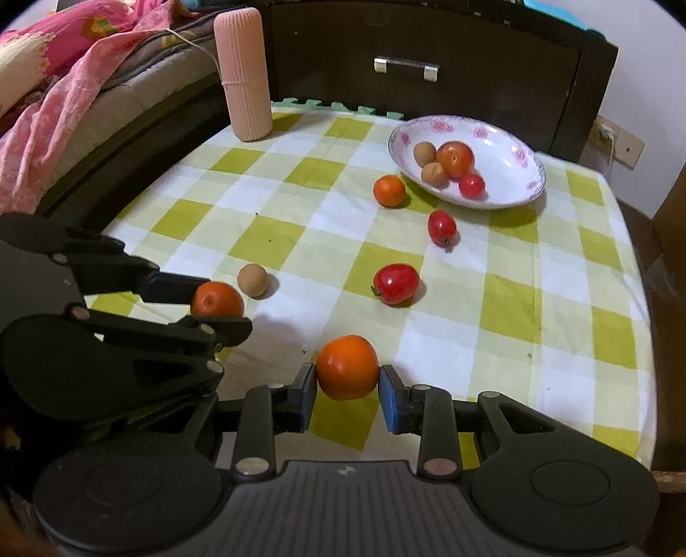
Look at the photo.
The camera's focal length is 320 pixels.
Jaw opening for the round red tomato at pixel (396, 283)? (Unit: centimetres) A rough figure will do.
I'd say 4 centimetres.
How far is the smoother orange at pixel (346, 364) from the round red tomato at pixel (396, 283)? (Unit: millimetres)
Just about 110 millimetres.
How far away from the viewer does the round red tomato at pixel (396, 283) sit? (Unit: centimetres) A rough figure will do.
Its depth is about 23 centimetres.
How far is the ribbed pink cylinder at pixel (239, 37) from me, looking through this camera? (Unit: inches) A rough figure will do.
Depth: 10 inches.
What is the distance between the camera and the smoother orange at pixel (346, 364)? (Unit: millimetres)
Estimated at 136 millimetres.
